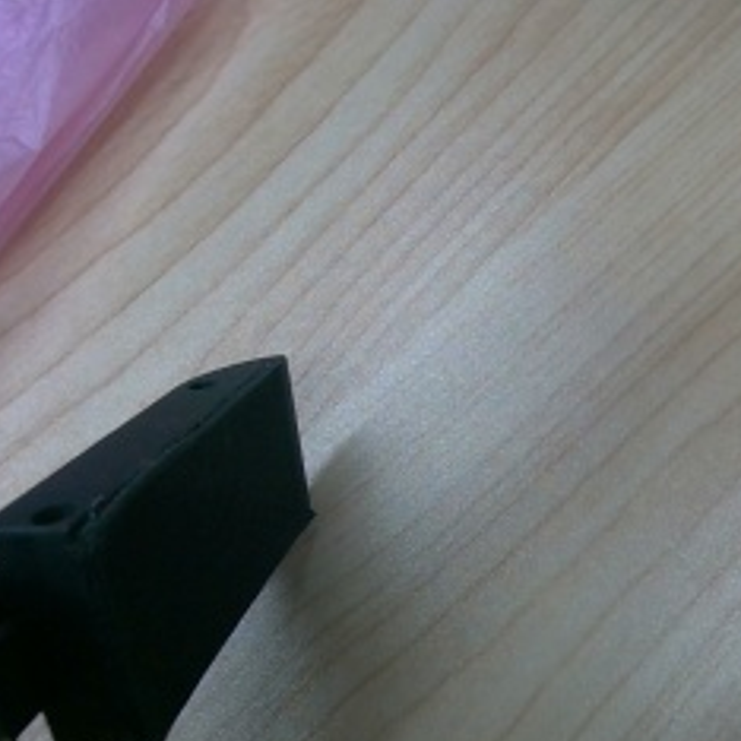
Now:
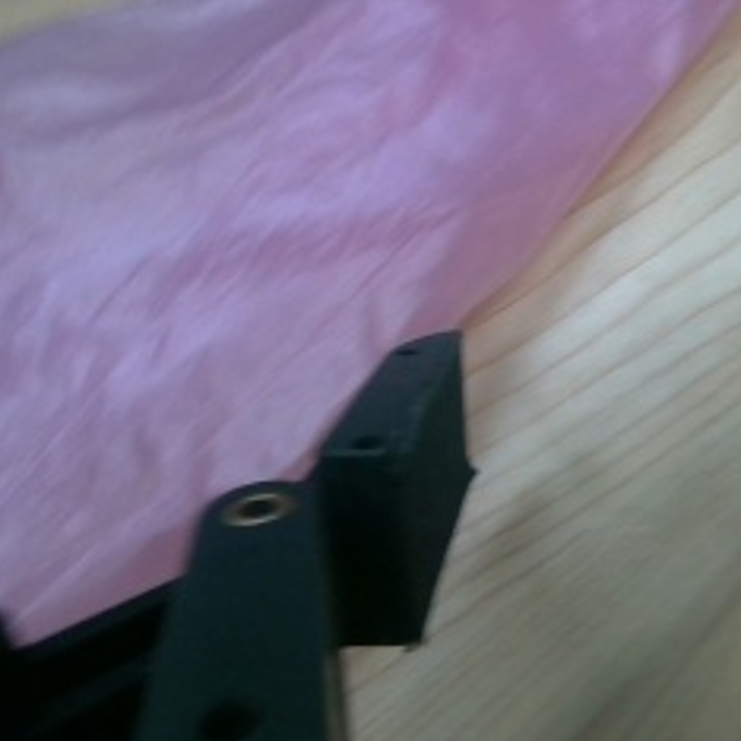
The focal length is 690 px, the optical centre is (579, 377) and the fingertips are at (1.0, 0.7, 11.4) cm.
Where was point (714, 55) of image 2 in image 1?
[163, 83]
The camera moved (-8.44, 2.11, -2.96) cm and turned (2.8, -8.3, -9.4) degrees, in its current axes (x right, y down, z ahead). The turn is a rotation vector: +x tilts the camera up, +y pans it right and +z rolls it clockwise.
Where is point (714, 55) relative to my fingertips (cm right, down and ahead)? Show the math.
Match in image 1: (163, 83)
Lens distortion: small
With the camera's turn undone = (163, 83) rotated by (-2.8, 8.3, 9.4) degrees = (340, 89)
Parallax in x = 340 - 714 = -374 px
Pixels from centre = 340 - 579 = -239 px
Depth = (focal length * move right - pixels from centre * move ahead) / parallax = (690 * (-8.44) - (-239) * (-2.96)) / (-374) = (-5823.6 - 707.44) / (-374) = -6531.04 / (-374) = 17.5 cm
Right of the camera = (x - centre x) * depth / focal length = (714 - 579) * 17.5 / 690 = 3.4 cm
Down from the camera = (y - centre y) * depth / focal length = (55 - 377) * 17.5 / 690 = -8.2 cm
Offset = (right, down, depth) - fingertips = (3.4, -8.2, 17.5) - (1.0, 0.7, 11.4) = (2.4, -8.9, 6.1) cm
Between the fingers? no
